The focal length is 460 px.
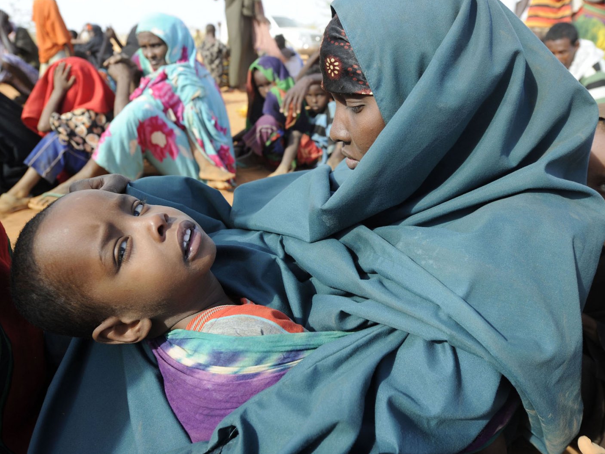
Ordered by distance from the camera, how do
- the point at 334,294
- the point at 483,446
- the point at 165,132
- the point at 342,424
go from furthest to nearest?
the point at 165,132
the point at 334,294
the point at 483,446
the point at 342,424

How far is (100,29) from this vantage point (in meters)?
12.1

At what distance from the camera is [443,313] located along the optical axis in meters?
1.33

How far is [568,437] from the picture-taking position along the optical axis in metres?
1.46

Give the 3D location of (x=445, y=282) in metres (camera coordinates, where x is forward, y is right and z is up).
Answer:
(1.37, 0.43, -0.16)

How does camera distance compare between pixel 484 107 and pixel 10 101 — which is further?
pixel 10 101

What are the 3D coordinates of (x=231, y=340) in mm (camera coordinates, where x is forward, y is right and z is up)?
(1358, -206, -329)

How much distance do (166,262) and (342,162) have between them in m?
1.01

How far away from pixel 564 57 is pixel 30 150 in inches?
254

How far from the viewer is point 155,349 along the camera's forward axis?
157 cm

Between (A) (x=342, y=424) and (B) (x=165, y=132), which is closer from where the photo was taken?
(A) (x=342, y=424)

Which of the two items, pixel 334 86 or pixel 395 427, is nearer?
pixel 395 427

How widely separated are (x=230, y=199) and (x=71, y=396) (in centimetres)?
400

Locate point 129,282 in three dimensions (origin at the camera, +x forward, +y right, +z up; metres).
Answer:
(1.46, -0.54, -0.17)

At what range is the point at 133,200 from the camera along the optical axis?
5.47ft

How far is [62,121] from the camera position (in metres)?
5.05

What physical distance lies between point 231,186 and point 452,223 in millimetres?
4347

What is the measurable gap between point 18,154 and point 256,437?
519 cm

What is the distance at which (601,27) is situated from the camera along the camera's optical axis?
287 inches

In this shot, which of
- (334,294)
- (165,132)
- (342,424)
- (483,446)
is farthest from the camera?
(165,132)

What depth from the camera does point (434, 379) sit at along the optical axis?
1.26 m

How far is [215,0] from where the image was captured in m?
11.0

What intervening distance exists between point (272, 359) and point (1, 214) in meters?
4.61
